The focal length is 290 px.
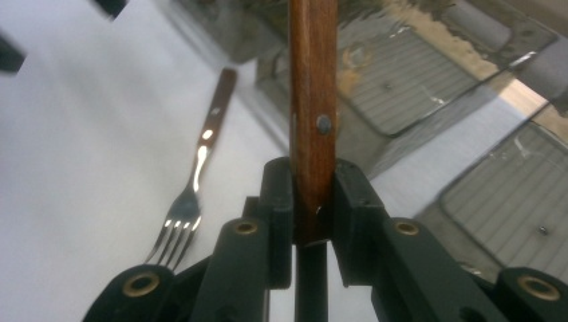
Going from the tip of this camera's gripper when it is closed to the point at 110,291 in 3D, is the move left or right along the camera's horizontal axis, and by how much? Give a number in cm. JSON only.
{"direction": "left", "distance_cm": 4.1}

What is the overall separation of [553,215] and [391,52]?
23.4cm

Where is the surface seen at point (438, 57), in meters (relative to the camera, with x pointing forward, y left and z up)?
(0.369, -0.198, 0.133)

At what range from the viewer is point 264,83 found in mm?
279

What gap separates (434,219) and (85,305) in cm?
26.0

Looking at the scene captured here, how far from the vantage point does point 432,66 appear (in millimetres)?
356

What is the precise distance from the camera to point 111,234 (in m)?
0.201

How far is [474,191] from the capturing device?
26.5 centimetres

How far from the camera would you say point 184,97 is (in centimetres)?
27.7

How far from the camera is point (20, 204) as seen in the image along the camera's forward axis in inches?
8.00

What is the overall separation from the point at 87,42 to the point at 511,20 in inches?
17.56

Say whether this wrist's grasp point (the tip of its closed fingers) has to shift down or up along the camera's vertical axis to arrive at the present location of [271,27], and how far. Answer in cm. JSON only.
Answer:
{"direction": "up", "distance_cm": 11.2}

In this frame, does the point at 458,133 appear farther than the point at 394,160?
Yes

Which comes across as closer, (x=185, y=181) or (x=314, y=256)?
(x=314, y=256)

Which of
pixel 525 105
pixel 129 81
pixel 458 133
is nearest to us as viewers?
pixel 129 81

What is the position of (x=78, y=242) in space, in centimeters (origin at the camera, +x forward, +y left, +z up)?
(19.5, 13.8, -5.5)

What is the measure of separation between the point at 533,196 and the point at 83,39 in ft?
1.547

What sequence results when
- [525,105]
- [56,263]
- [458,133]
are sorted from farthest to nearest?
[525,105]
[458,133]
[56,263]

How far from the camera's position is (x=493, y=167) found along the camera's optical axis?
0.284 metres

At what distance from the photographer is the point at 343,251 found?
0.079m

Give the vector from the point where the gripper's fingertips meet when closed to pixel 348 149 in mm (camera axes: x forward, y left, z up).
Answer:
(102, -39, 15)

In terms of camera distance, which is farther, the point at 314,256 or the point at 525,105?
the point at 525,105

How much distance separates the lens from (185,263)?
19.7cm

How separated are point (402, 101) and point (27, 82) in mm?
363

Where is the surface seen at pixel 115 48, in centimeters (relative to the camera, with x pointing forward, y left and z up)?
(29.9, 17.3, 11.6)

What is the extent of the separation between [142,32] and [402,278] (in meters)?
0.356

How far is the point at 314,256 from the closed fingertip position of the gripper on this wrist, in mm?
33
